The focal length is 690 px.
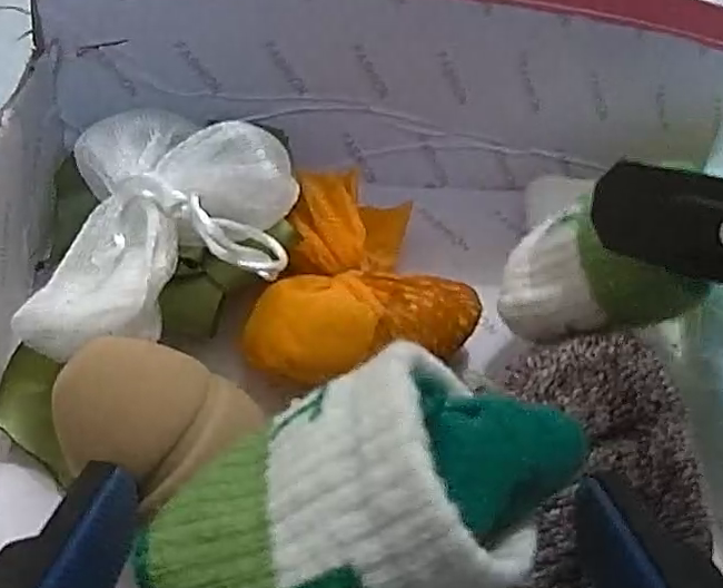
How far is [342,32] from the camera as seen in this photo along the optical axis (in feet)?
0.64

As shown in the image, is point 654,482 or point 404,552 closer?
point 404,552

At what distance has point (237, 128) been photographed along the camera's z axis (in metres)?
0.16

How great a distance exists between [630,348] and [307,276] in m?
0.08

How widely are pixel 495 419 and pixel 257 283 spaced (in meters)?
0.10

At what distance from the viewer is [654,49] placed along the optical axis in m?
0.20

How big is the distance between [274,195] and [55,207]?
8.6cm

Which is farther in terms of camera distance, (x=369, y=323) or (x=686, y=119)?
(x=686, y=119)

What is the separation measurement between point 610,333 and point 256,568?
4.10 inches

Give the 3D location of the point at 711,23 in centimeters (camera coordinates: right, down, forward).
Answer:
(11.9, -9.1, 19.6)

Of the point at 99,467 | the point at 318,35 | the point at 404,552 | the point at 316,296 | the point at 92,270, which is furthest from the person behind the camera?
the point at 318,35

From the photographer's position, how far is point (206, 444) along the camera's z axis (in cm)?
12.0

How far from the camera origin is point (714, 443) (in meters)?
0.17

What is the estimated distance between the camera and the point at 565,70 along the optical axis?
211 millimetres

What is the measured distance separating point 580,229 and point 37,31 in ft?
0.54

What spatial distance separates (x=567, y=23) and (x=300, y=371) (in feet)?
0.44

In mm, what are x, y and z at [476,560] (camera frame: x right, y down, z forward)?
(14, 31, 76)

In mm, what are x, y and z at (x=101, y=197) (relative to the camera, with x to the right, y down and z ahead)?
(-67, -25, 166)

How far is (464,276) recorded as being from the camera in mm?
214

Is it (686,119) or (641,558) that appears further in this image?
(686,119)

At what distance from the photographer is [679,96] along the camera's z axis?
0.22 m

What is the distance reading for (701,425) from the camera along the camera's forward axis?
17.9 cm

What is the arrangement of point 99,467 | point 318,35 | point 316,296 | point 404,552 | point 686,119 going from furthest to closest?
point 686,119 → point 318,35 → point 316,296 → point 99,467 → point 404,552
